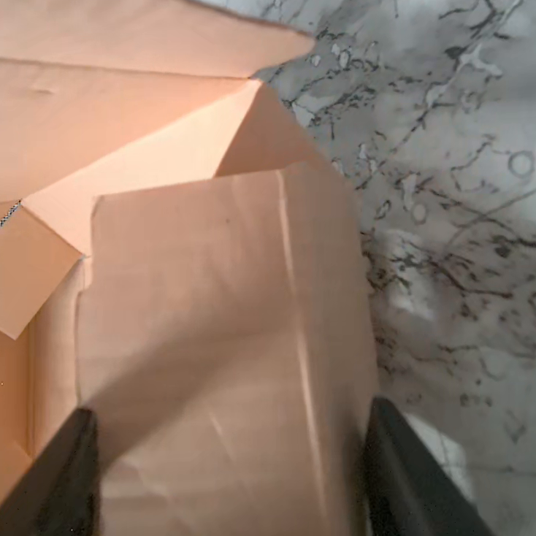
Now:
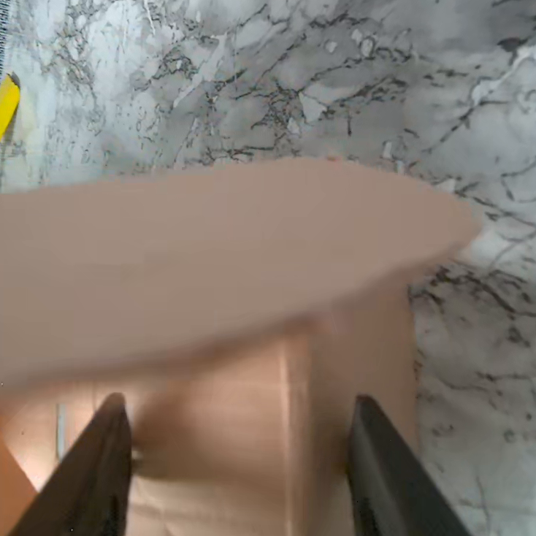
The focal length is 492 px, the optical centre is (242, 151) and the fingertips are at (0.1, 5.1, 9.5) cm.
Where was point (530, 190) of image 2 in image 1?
[473, 181]
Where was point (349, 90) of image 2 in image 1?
[331, 99]
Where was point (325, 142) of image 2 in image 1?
[314, 146]
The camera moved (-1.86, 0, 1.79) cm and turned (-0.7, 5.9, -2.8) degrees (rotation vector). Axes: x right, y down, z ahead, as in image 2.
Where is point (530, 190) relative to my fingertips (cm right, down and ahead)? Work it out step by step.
In image 1: (473, 181)
Lens distortion: small
Corrected for the turn = (473, 181) rotated by (0.7, -5.9, 2.8) degrees = (412, 183)
Parallax in x = 412 − 530 = -118 px
Pixels from centre = 412 − 242 = 170 px
Depth = (focal length × move right − pixels from centre × move ahead) ÷ parallax = (492 × (-1.86) − 170 × 1.79) ÷ (-118) = (-915.12 − 304.3) ÷ (-118) = -1219.42 ÷ (-118) = 10.3 cm
Right of the camera = (x − centre x) × depth ÷ focal length = (530 − 242) × 10.3 ÷ 492 = 6.0 cm
Down from the camera = (y − centre y) × depth ÷ focal length = (190 − 151) × 10.3 ÷ 492 = 0.8 cm
Offset = (right, down, depth) − fingertips = (6.0, 0.8, 10.3) − (0.1, 5.1, 9.5) = (5.9, -4.3, 0.8) cm
If I closed now, would that point be between the fingertips? no
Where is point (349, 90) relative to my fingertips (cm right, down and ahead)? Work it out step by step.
In image 1: (331, 99)
Lens distortion: small
Corrected for the turn = (331, 99) rotated by (0.7, -5.9, 2.8) degrees = (282, 97)
Parallax in x = 282 − 349 = -67 px
Pixels from centre = 282 − 242 = 40 px
Depth = (focal length × move right − pixels from centre × move ahead) ÷ parallax = (492 × (-1.86) − 40 × 1.79) ÷ (-67) = (-915.12 − 71.6) ÷ (-67) = -986.72 ÷ (-67) = 14.7 cm
Right of the camera = (x − centre x) × depth ÷ focal length = (349 − 242) × 14.7 ÷ 492 = 3.2 cm
Down from the camera = (y − centre y) × depth ÷ focal length = (90 − 151) × 14.7 ÷ 492 = -1.8 cm
Offset = (right, down, depth) − fingertips = (3.2, -1.8, 14.7) − (0.1, 5.1, 9.5) = (3.1, -6.9, 5.2) cm
If I closed now, would that point be between the fingertips? no
